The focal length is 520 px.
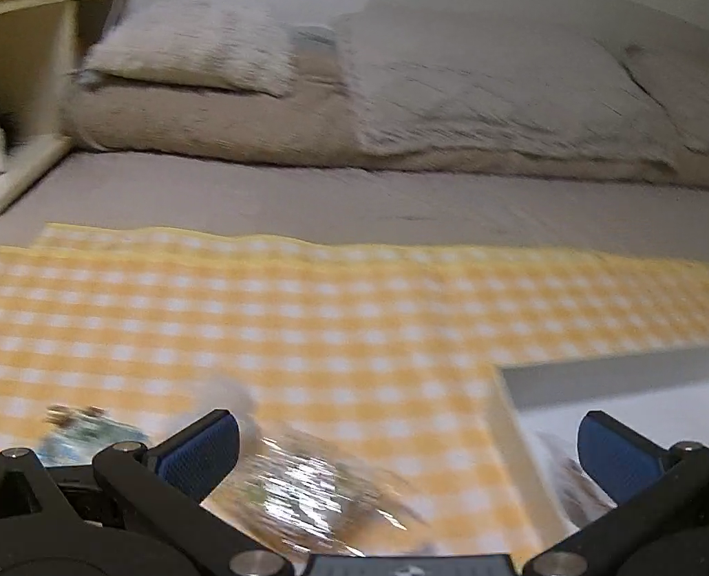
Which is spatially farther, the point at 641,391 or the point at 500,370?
the point at 641,391

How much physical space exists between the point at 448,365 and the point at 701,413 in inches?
10.28

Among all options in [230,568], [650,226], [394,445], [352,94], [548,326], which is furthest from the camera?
[352,94]

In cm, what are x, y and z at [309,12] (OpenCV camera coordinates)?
(-12.0, -64.7, 108.4)

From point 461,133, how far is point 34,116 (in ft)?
2.608

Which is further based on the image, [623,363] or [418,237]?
[418,237]

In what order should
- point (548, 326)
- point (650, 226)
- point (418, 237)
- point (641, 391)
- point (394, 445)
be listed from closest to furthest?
point (394, 445) < point (641, 391) < point (548, 326) < point (418, 237) < point (650, 226)

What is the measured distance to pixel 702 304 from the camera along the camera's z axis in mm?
578

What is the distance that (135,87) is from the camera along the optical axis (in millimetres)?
800

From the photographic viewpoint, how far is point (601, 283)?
60.4cm

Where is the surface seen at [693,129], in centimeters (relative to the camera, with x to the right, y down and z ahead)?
(77.5, -37.7, 96.3)

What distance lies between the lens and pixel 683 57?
1.154m

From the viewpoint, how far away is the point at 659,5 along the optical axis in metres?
1.102

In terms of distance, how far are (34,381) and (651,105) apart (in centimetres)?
123.6

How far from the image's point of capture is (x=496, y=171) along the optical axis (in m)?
0.907

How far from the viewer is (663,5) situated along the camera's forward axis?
110.0 cm

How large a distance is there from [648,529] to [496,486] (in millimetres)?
315

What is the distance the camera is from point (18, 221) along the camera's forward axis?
58.1 centimetres

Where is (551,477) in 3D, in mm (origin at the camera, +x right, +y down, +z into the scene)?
(144, 143, 345)

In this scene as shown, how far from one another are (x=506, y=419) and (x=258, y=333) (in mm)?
244

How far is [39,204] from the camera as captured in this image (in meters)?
0.630

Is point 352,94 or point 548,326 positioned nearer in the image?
point 548,326

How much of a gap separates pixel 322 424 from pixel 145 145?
0.646m
